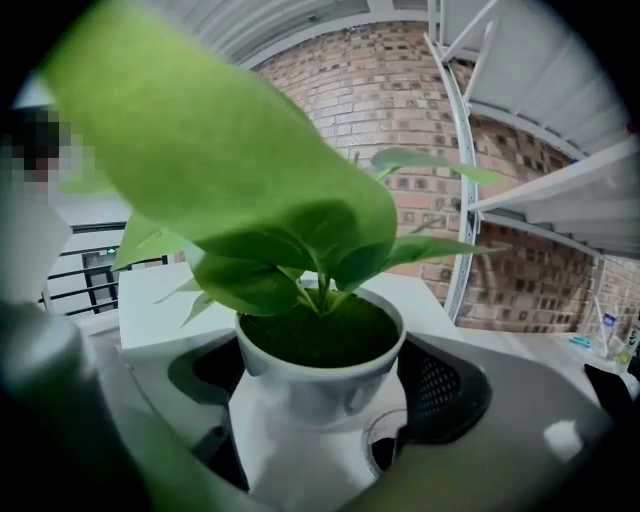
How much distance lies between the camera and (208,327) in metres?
0.202

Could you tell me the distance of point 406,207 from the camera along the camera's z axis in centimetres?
47.0

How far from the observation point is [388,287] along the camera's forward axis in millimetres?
396

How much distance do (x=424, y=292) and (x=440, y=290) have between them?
0.176m

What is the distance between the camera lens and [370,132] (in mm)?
481

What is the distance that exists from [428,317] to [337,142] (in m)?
0.670

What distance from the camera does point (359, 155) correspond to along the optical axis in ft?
1.678

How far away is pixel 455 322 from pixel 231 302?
62.2 cm

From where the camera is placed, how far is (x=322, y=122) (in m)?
0.553

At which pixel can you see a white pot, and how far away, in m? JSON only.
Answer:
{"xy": [320, 375], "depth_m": 0.056}

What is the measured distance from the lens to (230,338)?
0.266 ft

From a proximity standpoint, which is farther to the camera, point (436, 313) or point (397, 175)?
point (397, 175)

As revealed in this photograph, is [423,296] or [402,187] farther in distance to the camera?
[402,187]

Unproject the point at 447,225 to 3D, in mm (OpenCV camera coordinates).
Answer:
(421, -100, 418)

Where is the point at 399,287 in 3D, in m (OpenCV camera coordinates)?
(0.217, 0.090, 0.392)

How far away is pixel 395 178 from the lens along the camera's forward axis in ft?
1.547

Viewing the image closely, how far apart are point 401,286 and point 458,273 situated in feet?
0.654

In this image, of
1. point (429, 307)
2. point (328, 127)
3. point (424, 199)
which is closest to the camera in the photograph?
point (429, 307)
